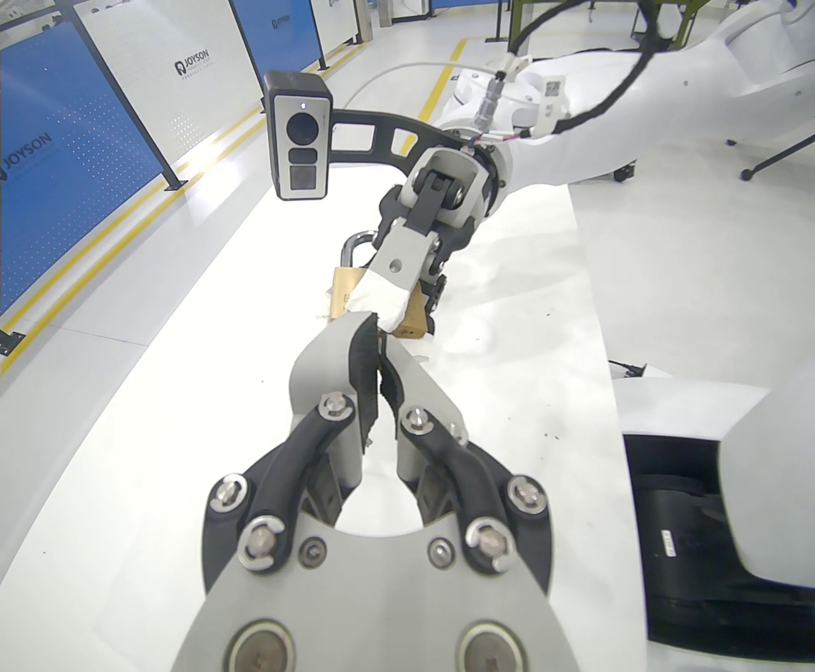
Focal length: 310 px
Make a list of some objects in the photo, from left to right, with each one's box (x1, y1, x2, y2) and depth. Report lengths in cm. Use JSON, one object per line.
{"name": "white partition panel", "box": [77, 0, 261, 162], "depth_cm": 205.1}
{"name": "blue partition panel", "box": [232, 0, 320, 77], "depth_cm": 281.9}
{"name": "white partition panel", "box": [311, 0, 358, 54], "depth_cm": 358.3}
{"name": "white partition panel", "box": [391, 0, 429, 18], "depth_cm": 429.6}

